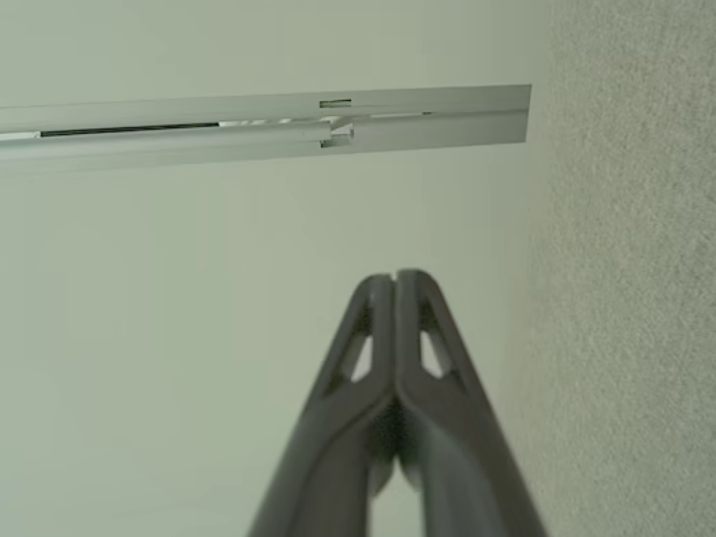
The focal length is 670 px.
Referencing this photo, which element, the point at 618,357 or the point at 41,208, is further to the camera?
the point at 41,208

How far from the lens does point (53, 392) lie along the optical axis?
3.097 feet

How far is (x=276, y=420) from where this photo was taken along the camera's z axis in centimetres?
101.8

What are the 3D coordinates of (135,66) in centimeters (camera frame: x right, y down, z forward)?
(-22.8, -20.9, 69.1)

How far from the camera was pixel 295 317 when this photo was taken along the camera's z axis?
2.973 feet

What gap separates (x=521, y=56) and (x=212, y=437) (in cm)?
70.0

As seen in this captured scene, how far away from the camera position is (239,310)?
0.891 m

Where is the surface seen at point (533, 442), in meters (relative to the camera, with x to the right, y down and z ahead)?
(0.109, 0.107, 0.421)

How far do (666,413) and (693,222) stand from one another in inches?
2.92

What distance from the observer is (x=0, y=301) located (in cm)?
84.4

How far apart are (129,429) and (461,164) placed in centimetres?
61.8

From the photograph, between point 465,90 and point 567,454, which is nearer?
point 567,454

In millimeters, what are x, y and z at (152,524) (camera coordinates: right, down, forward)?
(-339, 423, 1141)

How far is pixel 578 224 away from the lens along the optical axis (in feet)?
1.054

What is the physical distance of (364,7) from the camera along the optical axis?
2.189 ft

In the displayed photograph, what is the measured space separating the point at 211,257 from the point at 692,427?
0.676 m

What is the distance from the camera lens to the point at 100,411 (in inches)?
38.43

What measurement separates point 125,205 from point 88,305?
161mm

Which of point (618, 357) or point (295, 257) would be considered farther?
point (295, 257)

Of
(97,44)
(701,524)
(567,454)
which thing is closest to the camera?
(701,524)

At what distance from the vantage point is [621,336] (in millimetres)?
280

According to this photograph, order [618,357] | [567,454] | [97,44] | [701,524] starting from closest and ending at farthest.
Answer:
[701,524] → [618,357] → [567,454] → [97,44]

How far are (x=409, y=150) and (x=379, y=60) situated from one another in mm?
114
